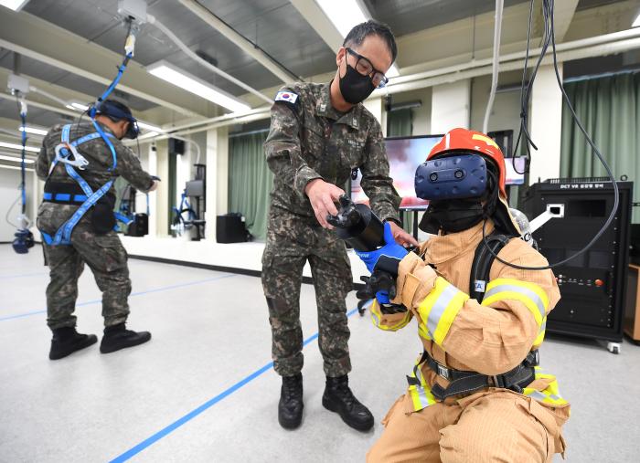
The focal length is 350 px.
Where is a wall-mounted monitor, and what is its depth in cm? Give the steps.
Pixel: (402, 168)
Edges: (367, 202), (429, 135)
Size in the image = √((429 - 367)² + (202 - 135)²) = 91 px
Actual size ≈ 77.9 cm
Distance from the camera = focal length · actual size / size in the image = 350 · 77.9 / 91 = 299.6 cm
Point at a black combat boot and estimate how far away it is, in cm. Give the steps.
Pixel: (291, 402)
Edges: (288, 428), (293, 376)
Size in the image = √((293 - 288)² + (428 - 376)²) = 52 px
Actual size ≈ 20.0 cm
Distance from the camera = focal length · actual size / size in the image = 350 · 20.0 / 52 = 134.6 cm
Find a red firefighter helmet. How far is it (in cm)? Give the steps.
Pixel: (485, 151)
Edges: (454, 129), (519, 234)
Size in the image = √((519 - 454)² + (234 - 129)²) = 123 px
Actual size ≈ 33.1 cm
Distance from the camera = focal length · actual size / size in the image = 350 · 33.1 / 123 = 94.2 cm
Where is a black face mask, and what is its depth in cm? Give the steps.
Pixel: (452, 215)
Edges: (420, 222), (484, 209)
Size in the image = √((484 - 420)² + (222 - 209)²) = 65 px
Actual size ≈ 17.4 cm
Distance from the camera = focal length · actual size / size in the image = 350 · 17.4 / 65 = 93.7 cm
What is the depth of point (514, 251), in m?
0.861
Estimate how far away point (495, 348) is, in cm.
73.5
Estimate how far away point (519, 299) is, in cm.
76.2
